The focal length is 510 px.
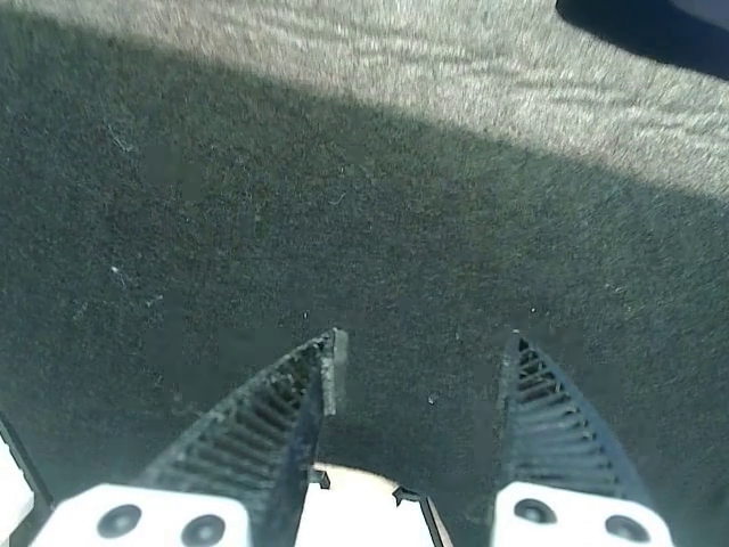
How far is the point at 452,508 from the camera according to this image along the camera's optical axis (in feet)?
0.917

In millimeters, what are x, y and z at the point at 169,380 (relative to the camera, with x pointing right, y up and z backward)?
(-105, -53, -260)

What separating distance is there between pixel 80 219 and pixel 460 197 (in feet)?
0.578

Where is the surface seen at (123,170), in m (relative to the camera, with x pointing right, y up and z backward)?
(-0.114, 0.047, -0.233)

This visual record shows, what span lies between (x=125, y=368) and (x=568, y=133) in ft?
0.786

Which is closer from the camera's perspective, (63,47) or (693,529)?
(63,47)

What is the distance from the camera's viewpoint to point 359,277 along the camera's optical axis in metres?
0.247

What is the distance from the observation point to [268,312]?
0.251 metres

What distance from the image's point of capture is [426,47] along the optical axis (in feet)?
0.725

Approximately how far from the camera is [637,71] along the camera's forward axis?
223mm

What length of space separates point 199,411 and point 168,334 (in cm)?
4.4

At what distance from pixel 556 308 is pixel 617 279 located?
0.031 m

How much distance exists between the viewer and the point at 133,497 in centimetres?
7.6

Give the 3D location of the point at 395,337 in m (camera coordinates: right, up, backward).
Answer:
(0.009, -0.032, -0.255)

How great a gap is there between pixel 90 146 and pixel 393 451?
0.679 feet

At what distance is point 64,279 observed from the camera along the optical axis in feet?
0.808

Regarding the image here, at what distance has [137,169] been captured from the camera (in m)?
0.233

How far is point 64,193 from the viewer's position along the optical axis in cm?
23.5

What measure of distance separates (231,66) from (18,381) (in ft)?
0.626
